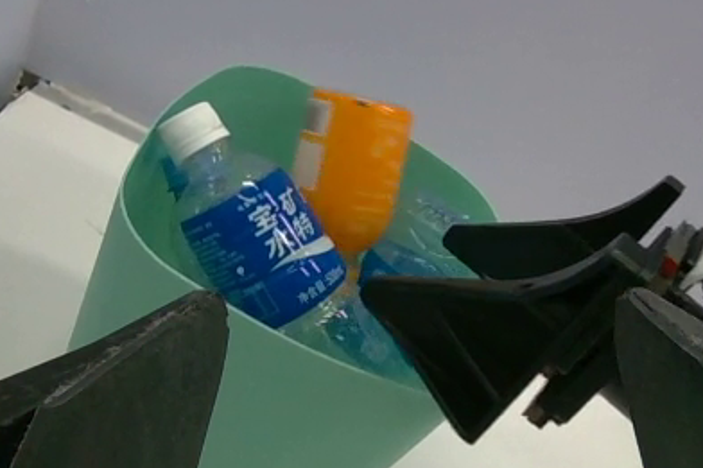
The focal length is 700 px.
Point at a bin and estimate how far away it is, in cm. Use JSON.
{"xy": [305, 429], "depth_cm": 30.4}
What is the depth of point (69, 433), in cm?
8.9
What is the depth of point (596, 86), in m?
0.706
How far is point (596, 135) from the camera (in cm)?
73.7
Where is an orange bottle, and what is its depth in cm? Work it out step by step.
Position in the image: (354, 138)
Endpoints: (293, 165), (397, 190)
Apparent span = sqrt((397 - 293)^2 + (190 - 165)^2) = 107 px
Real span: about 5.9 cm
Depth = focal length * real span / apparent span = 700 * 5.9 / 107 = 38.6 cm
